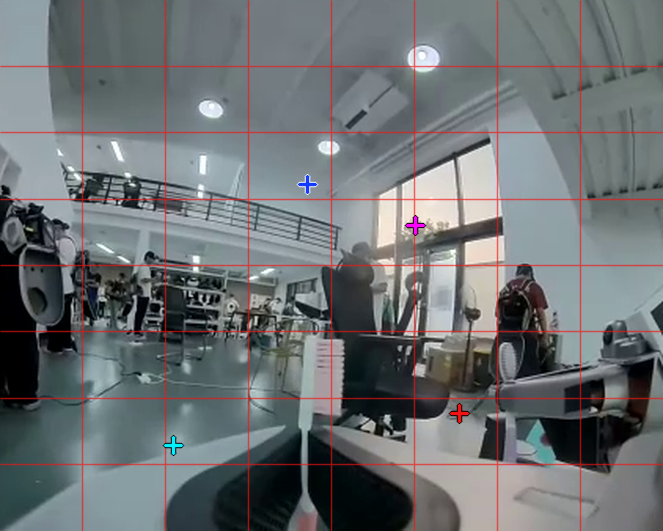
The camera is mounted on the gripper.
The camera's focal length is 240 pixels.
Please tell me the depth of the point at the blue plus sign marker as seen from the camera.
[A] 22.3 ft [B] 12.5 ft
A
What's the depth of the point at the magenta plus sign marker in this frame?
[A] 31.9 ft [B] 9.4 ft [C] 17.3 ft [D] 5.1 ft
C
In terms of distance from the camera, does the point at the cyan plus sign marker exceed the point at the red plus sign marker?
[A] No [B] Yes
A
